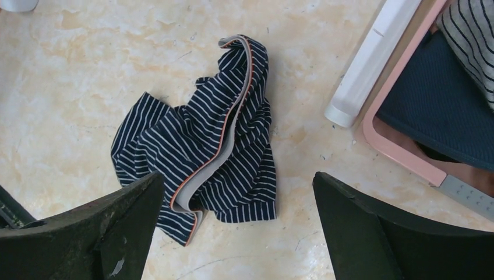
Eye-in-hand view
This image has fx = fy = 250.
1. Lateral offset, tool tip to the striped fabric at column 200, row 141? Use cm.
left 4.3 cm
2. Is the striped fabric at column 200, row 141 beyond where the jaws end up after a 3.5 cm advance along their pointing direction? Yes or no?
yes
